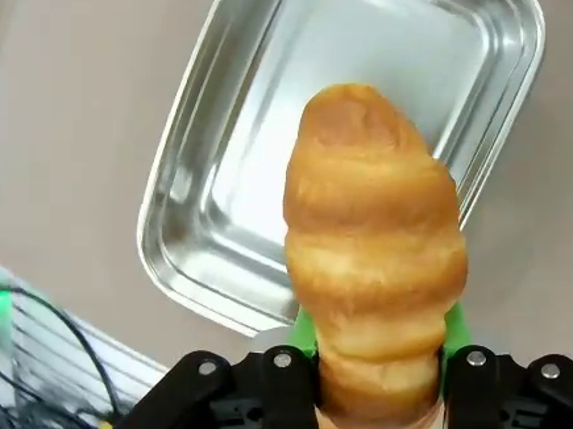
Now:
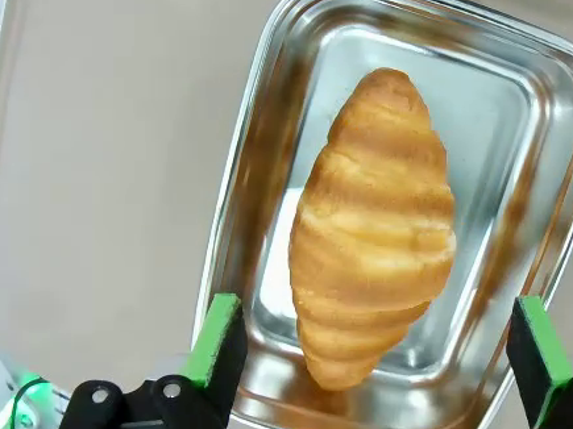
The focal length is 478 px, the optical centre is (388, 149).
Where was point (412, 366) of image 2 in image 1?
hidden
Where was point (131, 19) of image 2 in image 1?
out of view
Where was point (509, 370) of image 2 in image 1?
hidden
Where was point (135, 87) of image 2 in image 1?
out of view
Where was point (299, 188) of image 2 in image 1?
[265, 90]
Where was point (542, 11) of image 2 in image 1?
out of view
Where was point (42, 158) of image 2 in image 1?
[42, 46]
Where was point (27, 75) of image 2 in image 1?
out of view
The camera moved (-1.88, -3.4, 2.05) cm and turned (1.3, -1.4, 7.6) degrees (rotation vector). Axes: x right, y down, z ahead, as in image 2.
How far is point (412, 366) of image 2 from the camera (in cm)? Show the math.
In image 1: hidden, so can't triangulate
Estimated depth ≈ 23.1 cm
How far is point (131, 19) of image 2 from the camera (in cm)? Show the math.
In image 1: out of view, so can't triangulate
Estimated depth ≈ 20.2 cm
